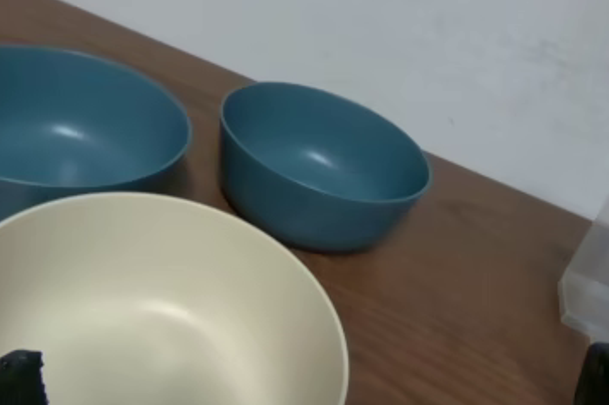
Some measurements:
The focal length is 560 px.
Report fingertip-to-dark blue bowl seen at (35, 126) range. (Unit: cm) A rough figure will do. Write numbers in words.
Thirty-seven centimetres

